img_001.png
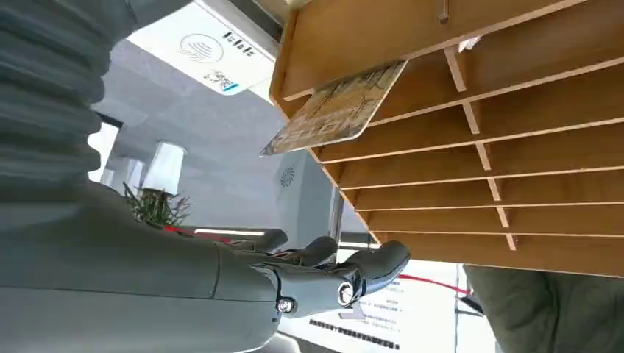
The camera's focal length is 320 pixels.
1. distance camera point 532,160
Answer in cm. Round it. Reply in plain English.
That's 16 centimeters.
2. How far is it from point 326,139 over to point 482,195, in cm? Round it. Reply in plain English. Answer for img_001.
Looks like 12 centimeters.
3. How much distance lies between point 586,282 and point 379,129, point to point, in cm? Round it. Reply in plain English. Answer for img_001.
Straight line: 64 centimeters.
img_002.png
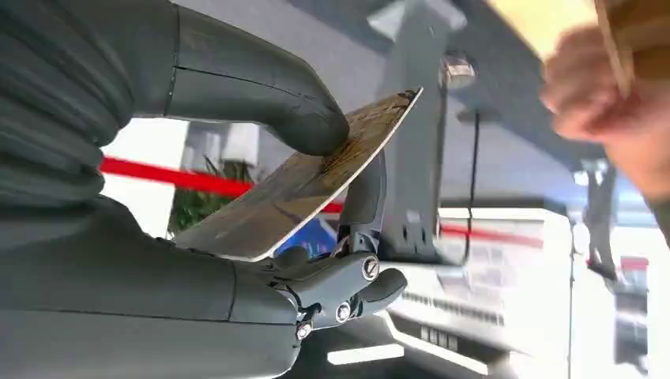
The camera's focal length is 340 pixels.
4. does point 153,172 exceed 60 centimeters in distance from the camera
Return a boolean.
True
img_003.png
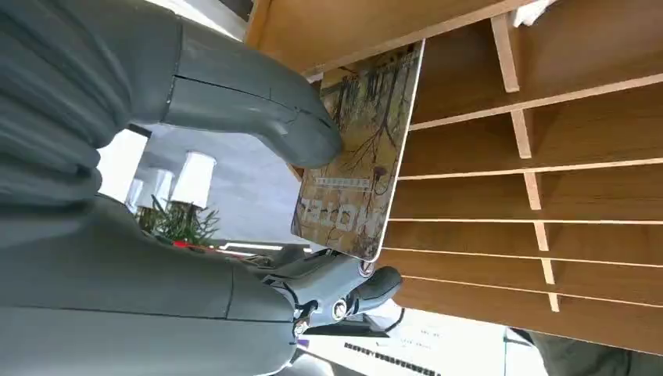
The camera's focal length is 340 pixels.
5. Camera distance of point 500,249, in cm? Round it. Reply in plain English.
I'd say 17 centimeters.
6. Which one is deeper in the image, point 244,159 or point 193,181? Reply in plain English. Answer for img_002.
Point 244,159 is further.
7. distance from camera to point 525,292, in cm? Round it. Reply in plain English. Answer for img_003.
About 20 centimeters from the camera.
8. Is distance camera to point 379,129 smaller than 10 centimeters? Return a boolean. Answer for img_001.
False
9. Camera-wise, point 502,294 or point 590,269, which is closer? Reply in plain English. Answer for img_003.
It's point 590,269.
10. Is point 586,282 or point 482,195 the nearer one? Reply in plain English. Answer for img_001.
Going with point 482,195.
